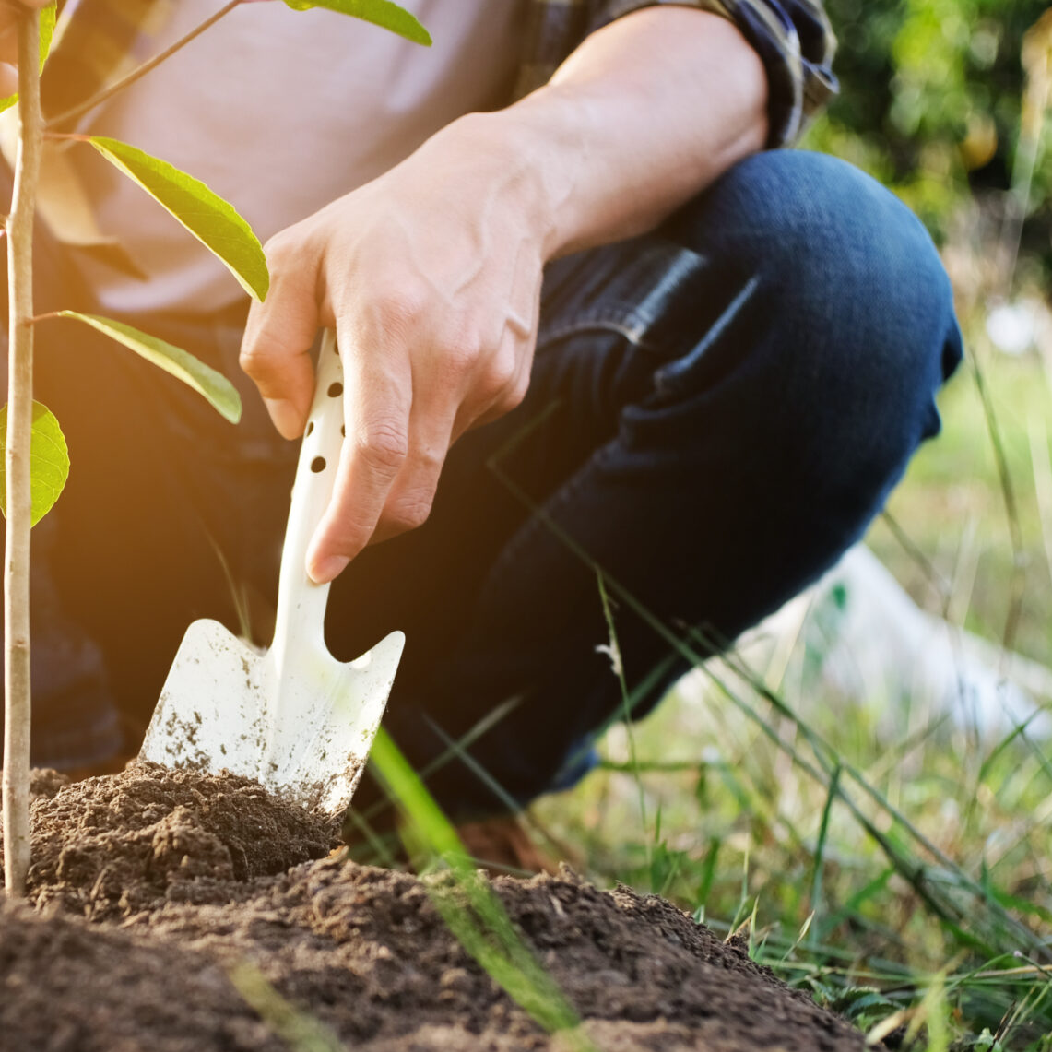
> Is the thin tree stem located at (17, 494) less than 30 cm from the camera?
no
> Is pixel (17, 1010) less than 100 cm from the camera?
yes
> Is pixel (264, 668) less than 50 cm from the camera?
no
> Is pixel (608, 115) less than 200 cm from the camera?
yes
> Is pixel (163, 832) less than 40 cm from the camera?
no
